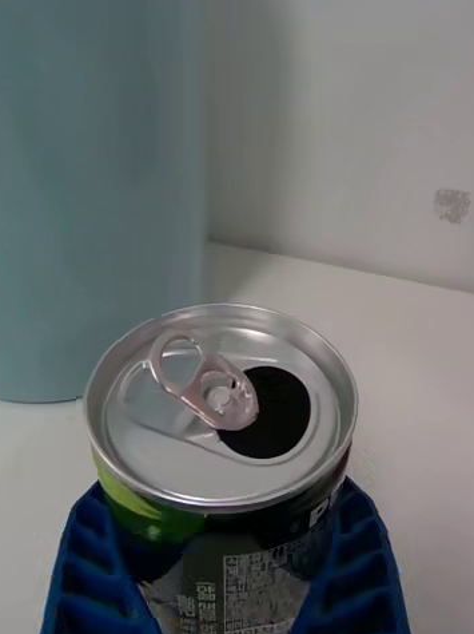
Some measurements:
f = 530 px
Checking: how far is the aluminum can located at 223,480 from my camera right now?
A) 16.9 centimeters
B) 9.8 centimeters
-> B) 9.8 centimeters
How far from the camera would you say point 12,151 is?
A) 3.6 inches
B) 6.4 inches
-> B) 6.4 inches
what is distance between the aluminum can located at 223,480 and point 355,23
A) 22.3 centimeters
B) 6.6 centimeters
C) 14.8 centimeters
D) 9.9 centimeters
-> A) 22.3 centimeters
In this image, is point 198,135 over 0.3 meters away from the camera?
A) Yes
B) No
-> B) No
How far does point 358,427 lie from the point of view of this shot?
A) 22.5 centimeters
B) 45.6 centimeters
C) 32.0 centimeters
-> A) 22.5 centimeters
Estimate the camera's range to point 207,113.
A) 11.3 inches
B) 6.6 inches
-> A) 11.3 inches
